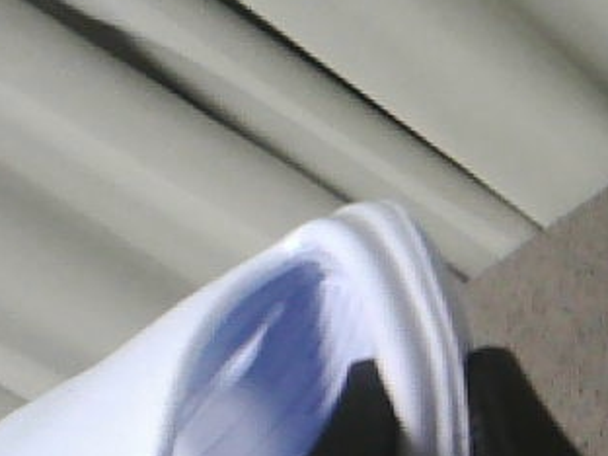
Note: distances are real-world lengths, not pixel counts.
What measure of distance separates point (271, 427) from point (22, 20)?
485mm

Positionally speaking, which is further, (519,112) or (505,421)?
(519,112)

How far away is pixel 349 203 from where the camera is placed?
65.8cm

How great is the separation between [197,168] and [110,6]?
11.5 centimetres

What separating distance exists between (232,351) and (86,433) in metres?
0.029

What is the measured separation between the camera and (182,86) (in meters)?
0.608

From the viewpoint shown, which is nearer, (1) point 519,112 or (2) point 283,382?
(2) point 283,382

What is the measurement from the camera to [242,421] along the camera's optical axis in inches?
6.46

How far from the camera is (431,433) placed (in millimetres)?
94

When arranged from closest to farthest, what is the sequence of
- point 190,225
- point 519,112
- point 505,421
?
1. point 505,421
2. point 519,112
3. point 190,225

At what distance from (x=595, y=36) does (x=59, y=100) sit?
1.070 ft

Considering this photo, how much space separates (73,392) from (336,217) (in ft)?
0.250

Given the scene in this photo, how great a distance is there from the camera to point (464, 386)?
10.3cm

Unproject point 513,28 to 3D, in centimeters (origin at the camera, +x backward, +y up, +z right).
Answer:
(-52.6, 11.3, 11.8)

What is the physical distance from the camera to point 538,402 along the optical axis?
3.88 inches

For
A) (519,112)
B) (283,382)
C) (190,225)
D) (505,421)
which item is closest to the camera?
(505,421)

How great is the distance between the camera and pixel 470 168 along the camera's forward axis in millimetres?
579

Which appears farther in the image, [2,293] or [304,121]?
[2,293]

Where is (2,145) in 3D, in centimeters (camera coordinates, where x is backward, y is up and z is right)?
(-67.5, 5.7, -19.9)

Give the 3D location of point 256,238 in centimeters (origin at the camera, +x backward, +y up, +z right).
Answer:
(-65.6, -0.7, -3.2)

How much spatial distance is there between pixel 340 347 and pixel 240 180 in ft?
1.571

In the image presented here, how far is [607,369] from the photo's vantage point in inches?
18.92

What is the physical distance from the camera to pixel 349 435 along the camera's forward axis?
94 millimetres
